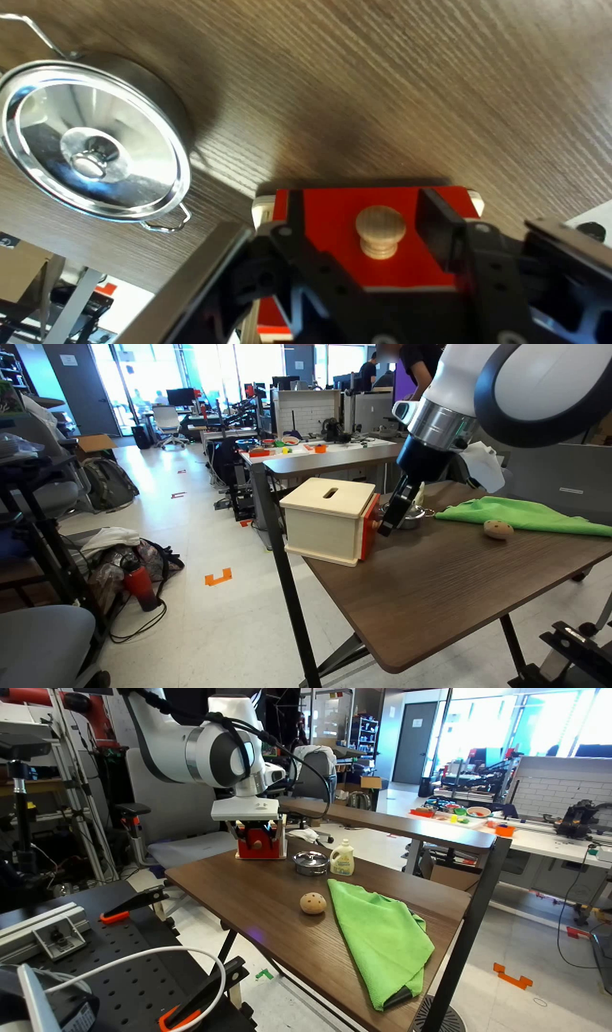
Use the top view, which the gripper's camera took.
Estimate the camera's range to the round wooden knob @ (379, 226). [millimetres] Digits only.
178
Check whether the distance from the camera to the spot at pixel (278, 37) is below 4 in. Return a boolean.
False
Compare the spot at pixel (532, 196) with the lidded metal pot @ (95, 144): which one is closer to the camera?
lidded metal pot @ (95, 144)
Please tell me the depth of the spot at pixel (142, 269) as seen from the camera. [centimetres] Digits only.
30.9
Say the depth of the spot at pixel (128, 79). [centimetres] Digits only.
16.6
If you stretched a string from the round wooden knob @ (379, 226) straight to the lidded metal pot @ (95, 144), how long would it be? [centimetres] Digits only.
15.3
